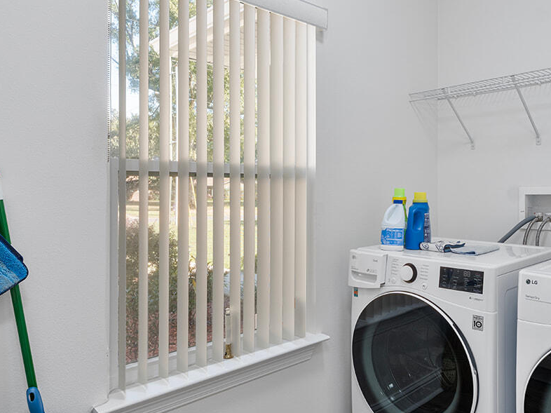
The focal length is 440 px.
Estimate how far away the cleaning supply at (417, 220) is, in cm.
212.0
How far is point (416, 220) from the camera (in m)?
2.08
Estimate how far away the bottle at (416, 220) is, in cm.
212.0
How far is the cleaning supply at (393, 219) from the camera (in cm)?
208.0
